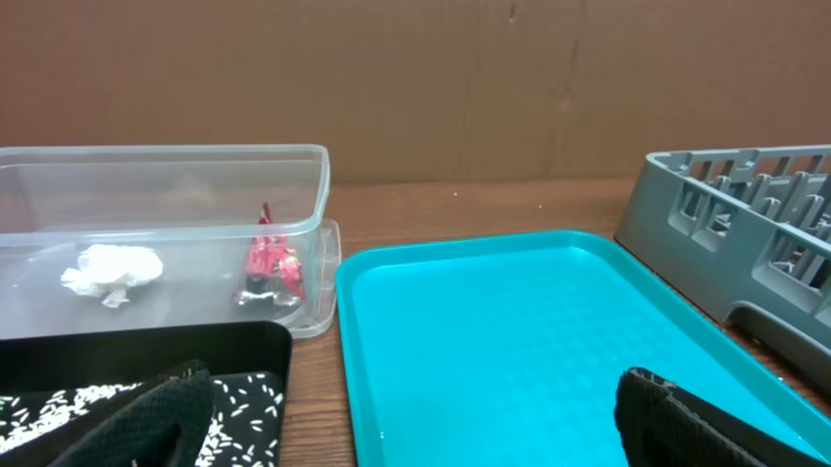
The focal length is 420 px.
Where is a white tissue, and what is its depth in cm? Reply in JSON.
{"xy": [117, 267], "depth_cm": 28.3}
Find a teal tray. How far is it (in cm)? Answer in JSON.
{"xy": [500, 324], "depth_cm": 36.0}
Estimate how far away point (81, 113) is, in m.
0.505
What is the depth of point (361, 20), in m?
0.501
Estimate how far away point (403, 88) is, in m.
0.550
